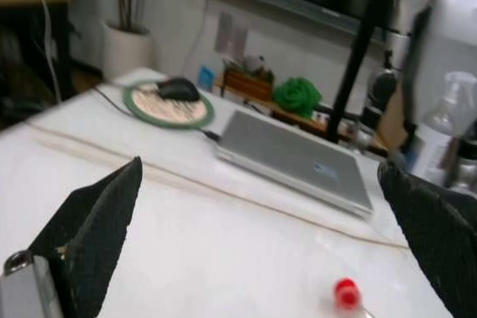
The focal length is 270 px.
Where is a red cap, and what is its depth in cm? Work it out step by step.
Position in the image: (345, 293)
Edges: (335, 296), (359, 292)
Span in the image = √((359 − 335)² + (296 − 292)²) = 24 px
Actual span ≈ 2.9 cm
Distance from the camera = focal length × actual span / span in the image = 270 × 2.9 / 24 = 32.6 cm
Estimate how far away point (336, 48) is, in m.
2.120
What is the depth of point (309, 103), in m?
1.987
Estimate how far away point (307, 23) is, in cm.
210.4
